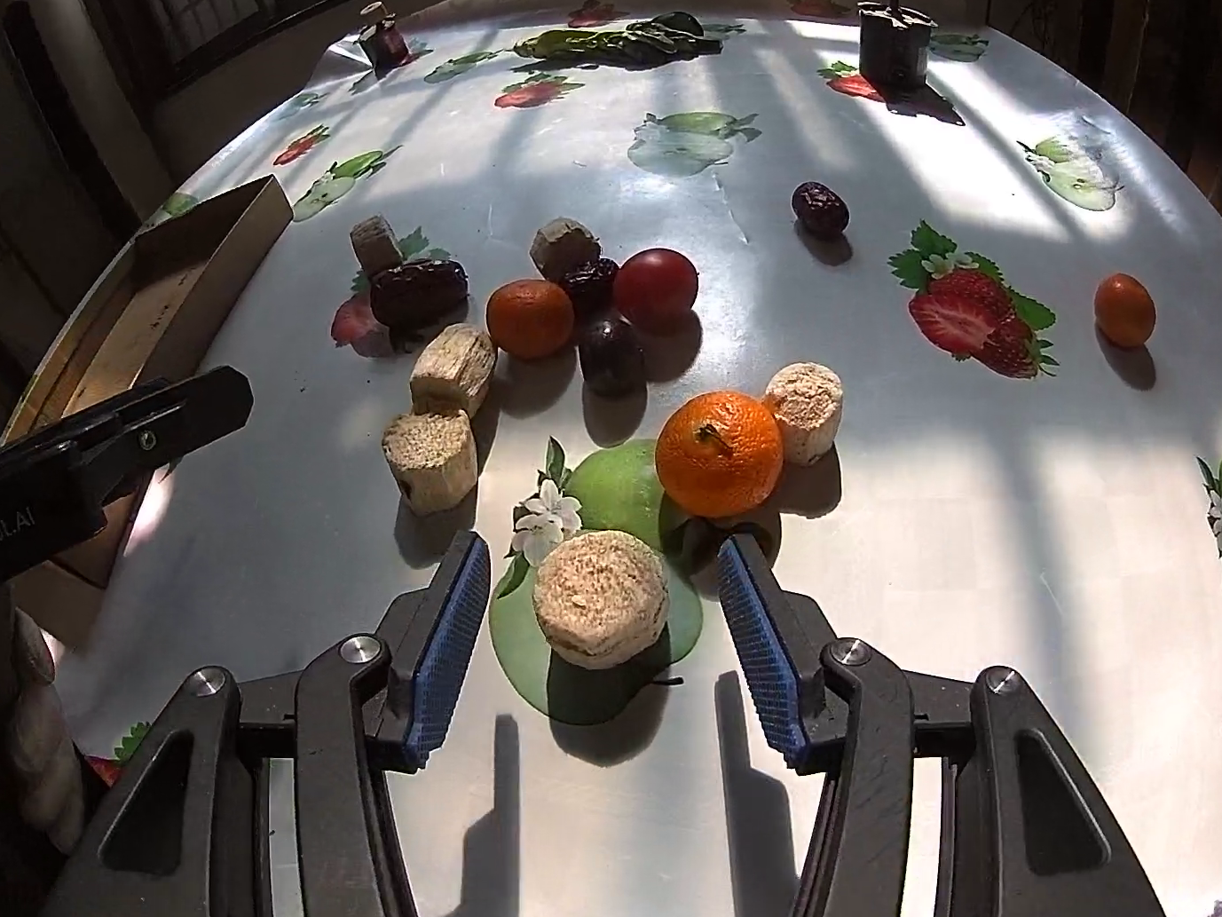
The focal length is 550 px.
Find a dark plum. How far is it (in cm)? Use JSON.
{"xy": [611, 347], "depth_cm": 17.6}
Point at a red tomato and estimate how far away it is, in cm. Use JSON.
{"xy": [655, 289], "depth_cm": 18.5}
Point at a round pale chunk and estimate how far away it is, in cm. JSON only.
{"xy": [600, 609], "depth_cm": 11.4}
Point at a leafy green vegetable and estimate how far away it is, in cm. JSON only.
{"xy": [618, 42], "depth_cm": 39.6}
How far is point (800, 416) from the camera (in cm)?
14.5
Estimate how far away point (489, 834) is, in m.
0.106
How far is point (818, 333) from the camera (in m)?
0.187
